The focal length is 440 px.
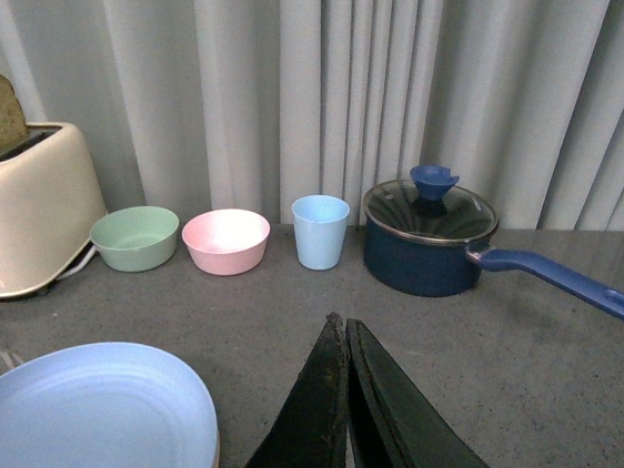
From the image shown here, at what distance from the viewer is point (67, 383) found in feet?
1.306

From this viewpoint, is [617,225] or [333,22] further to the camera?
[617,225]

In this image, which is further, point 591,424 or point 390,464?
point 591,424

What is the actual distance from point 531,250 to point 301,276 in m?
0.357

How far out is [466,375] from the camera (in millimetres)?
450

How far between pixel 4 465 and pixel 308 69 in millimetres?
522

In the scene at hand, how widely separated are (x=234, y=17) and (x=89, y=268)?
385 mm

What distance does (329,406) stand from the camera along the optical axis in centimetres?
7.0

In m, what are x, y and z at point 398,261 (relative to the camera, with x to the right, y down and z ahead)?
(0.106, 0.034, 0.550)

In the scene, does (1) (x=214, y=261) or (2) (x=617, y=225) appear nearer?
(1) (x=214, y=261)

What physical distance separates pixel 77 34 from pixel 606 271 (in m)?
0.804

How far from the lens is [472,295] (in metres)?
0.567

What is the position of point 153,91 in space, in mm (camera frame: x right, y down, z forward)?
(-222, -200, 610)

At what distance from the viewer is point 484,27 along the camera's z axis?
1.867ft

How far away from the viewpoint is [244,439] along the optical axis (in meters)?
0.384

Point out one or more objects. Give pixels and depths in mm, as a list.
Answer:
- grey table [563, 374]: 458 mm

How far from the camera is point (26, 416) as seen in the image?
0.369 meters

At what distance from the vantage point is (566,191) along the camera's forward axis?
0.694 metres
